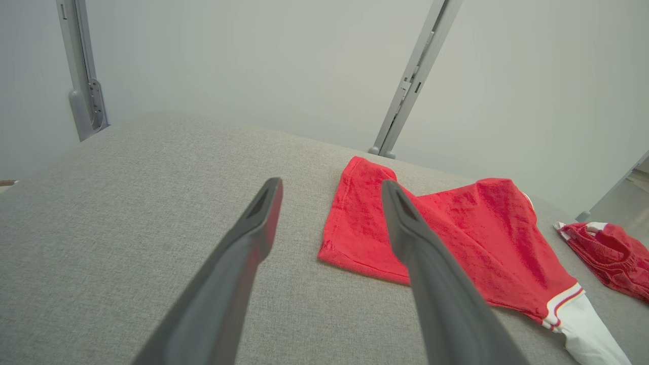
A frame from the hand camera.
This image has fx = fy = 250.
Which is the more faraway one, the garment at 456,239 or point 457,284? garment at 456,239
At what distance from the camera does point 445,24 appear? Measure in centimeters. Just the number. 70.5
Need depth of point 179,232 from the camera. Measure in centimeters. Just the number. 26.0
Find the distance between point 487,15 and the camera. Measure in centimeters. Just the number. 69.3
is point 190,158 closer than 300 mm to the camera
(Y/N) N
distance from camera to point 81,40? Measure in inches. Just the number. 25.5
